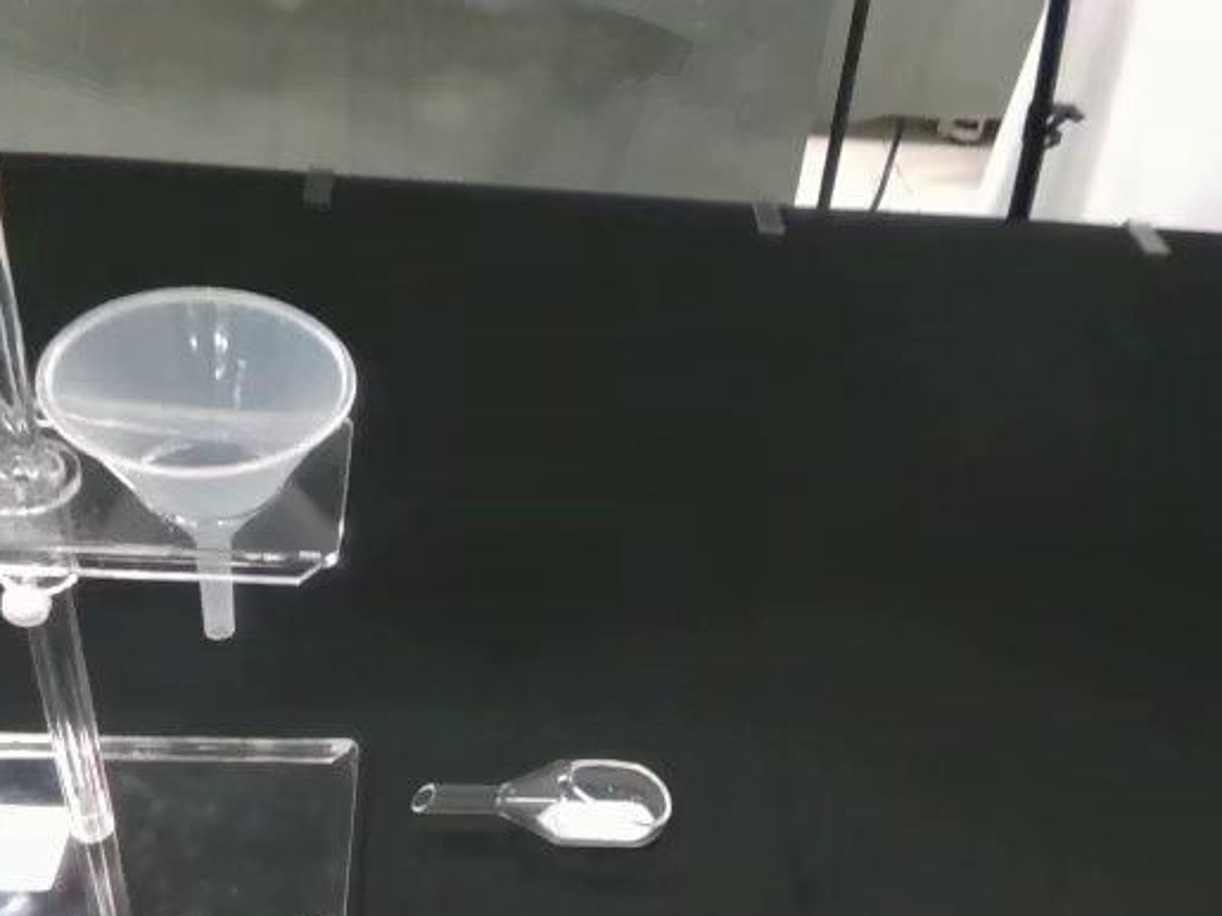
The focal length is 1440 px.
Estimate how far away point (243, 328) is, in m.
0.465
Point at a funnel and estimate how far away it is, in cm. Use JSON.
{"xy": [202, 392], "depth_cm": 46.7}
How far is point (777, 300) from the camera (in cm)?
94.1
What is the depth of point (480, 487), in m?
0.762
